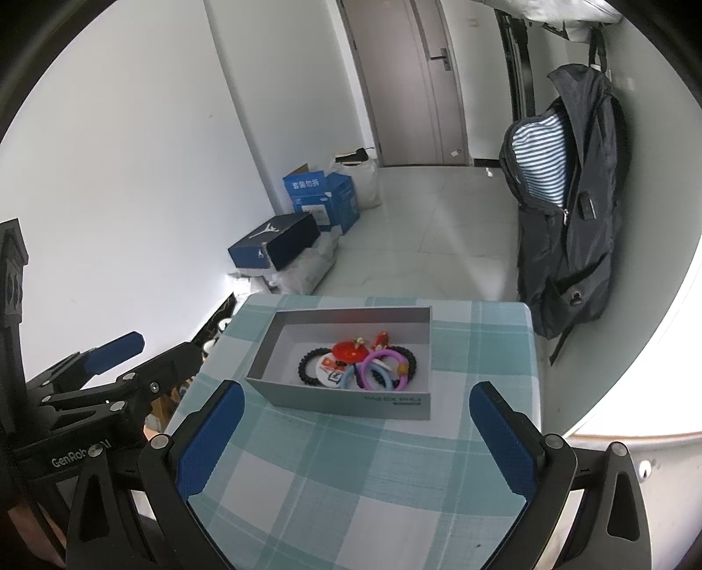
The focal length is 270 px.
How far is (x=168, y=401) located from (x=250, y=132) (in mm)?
1276

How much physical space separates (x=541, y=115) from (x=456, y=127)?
2072 mm

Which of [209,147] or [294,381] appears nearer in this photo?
[294,381]

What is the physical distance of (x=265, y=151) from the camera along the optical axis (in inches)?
47.52

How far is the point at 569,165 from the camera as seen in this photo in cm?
26.4

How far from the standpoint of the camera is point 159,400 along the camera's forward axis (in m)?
0.698

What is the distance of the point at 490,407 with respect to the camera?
0.084m

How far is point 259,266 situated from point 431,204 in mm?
1082

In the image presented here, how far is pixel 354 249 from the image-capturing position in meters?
1.314

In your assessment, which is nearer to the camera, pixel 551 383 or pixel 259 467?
pixel 259 467

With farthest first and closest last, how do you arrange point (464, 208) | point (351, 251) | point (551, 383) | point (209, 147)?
point (464, 208) > point (351, 251) > point (209, 147) > point (551, 383)

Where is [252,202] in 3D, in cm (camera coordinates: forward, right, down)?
(119.1, -51.6, -49.9)

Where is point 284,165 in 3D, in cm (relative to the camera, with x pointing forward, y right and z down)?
(135.2, -41.5, -78.4)

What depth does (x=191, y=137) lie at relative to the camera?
2.625 ft

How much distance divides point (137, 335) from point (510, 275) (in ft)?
3.678

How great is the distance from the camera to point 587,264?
296 millimetres

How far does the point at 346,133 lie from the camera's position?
6.142ft

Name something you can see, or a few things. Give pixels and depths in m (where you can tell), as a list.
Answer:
- purple ring (386, 368)
- checked counter (351, 474): 0.220 m
- black beaded bracelet (307, 366)
- dark backpack (571, 210): 0.278 m
- red disc (349, 351): 0.307 m
- grey box (347, 401): 0.237 m
